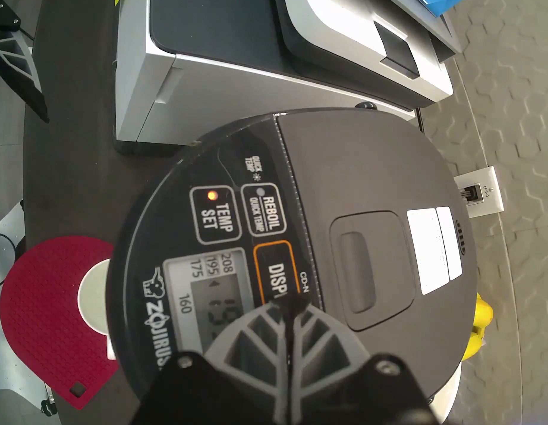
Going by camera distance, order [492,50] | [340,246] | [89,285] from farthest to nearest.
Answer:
[492,50], [89,285], [340,246]

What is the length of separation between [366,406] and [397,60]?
0.325m

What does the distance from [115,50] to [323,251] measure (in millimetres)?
479

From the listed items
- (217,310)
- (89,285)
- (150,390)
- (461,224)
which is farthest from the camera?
(89,285)

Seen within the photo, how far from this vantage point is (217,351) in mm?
78

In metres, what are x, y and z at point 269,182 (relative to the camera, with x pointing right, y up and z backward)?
(-0.002, 0.014, -0.128)

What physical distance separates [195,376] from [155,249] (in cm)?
4.7

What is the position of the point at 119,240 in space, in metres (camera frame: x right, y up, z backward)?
(-0.054, -0.009, -0.099)

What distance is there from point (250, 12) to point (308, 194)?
0.248 m

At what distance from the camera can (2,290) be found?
288 mm

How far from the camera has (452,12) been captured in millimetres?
447

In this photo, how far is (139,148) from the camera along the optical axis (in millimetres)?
402

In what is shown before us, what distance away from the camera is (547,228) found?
36.3cm

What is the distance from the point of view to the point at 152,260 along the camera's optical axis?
9.7 centimetres

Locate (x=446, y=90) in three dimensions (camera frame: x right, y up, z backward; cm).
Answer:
(23.0, 16.5, -36.1)

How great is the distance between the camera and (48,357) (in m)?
0.297

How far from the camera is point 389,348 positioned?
14.5 cm

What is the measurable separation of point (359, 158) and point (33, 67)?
21.8 cm

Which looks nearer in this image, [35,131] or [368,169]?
[368,169]

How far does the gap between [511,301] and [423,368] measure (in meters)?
0.385

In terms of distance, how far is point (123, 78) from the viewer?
0.323 meters

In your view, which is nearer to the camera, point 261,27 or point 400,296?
point 400,296
